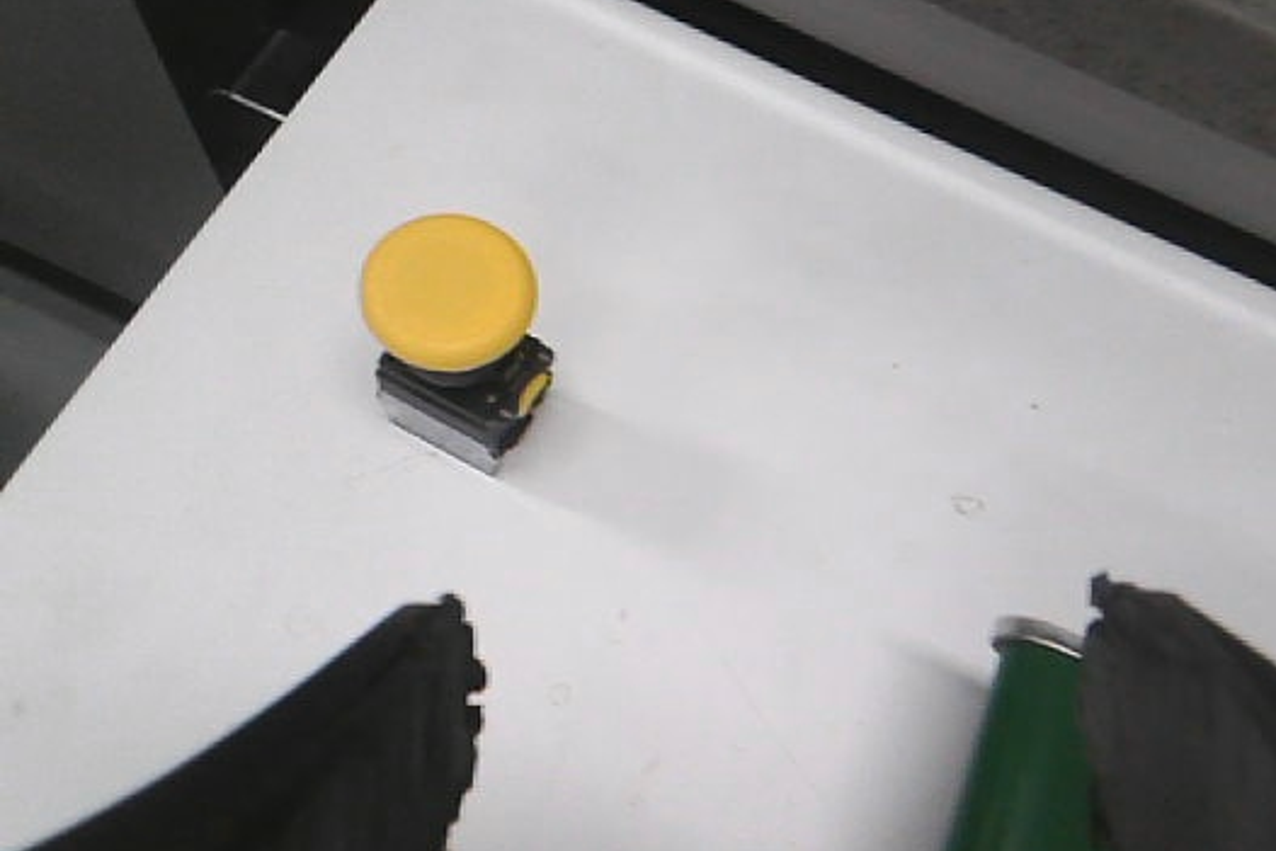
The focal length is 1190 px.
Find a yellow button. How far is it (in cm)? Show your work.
Pixel: (449, 289)
Endpoints: (362, 293), (534, 293)
Apparent span = 534 − 362 = 172 px
Real span ≈ 3.7 cm
Distance from the camera = focal length × real span / apparent span = 1190 × 3.7 / 172 = 25.6 cm
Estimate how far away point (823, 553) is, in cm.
32.9
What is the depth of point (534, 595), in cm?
31.3
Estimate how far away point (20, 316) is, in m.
1.050
